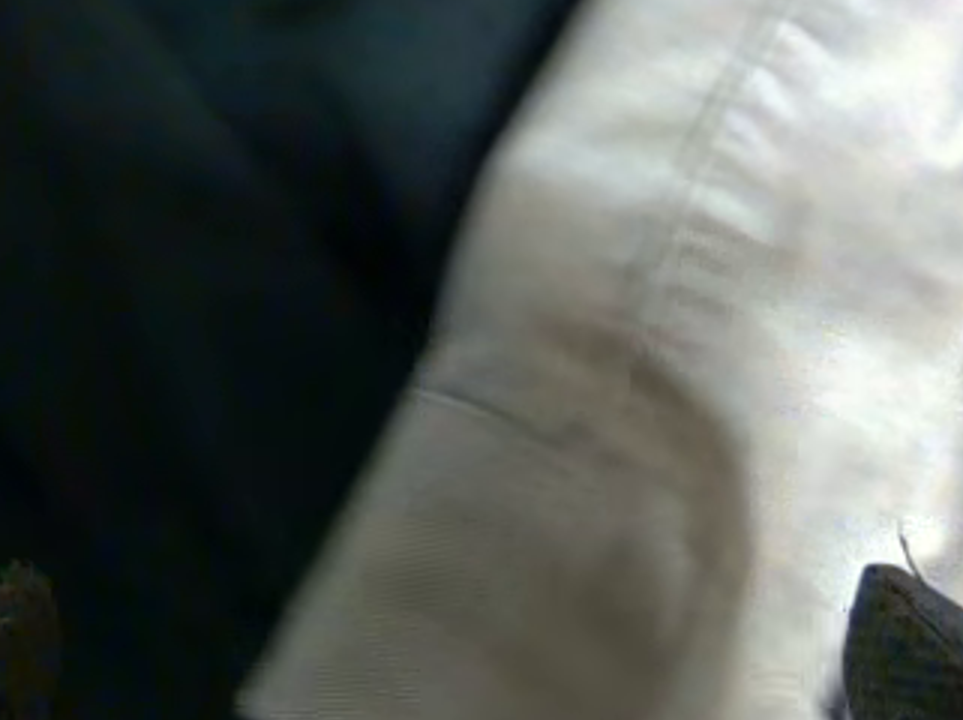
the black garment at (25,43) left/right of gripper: left
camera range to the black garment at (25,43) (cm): 11.9
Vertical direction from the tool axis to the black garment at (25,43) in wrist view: up
